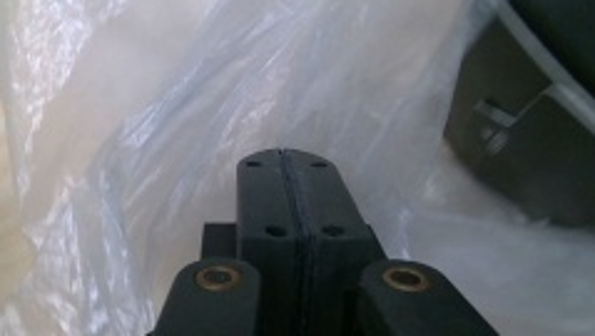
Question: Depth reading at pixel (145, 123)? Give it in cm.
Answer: 11.7cm.

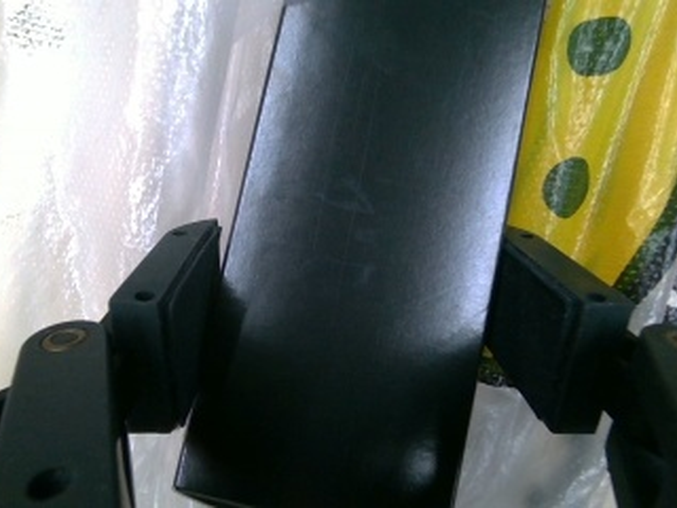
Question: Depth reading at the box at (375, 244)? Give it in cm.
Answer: 9.3cm.

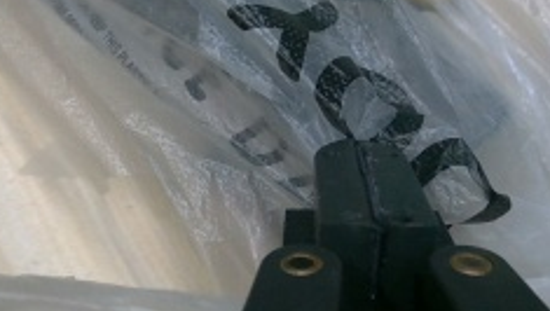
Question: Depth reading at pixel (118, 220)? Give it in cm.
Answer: 17.1cm.

